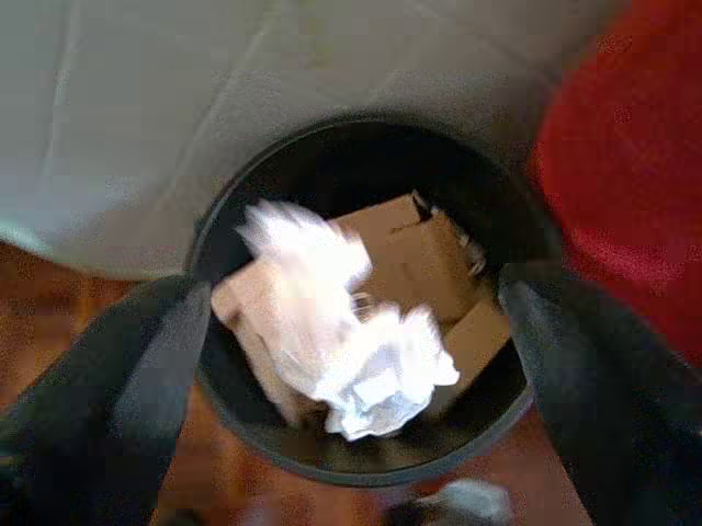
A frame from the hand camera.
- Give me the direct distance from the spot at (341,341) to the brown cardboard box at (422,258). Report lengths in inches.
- 4.2 inches.
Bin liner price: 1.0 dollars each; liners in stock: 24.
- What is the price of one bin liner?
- 1.0 dollars
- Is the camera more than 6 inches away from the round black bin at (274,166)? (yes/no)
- Yes.
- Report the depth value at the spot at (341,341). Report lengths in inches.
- 12.4 inches.
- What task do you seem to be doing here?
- Dropping trash into a bin.
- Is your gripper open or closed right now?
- It is open.
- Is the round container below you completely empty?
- No, there are things inside it.
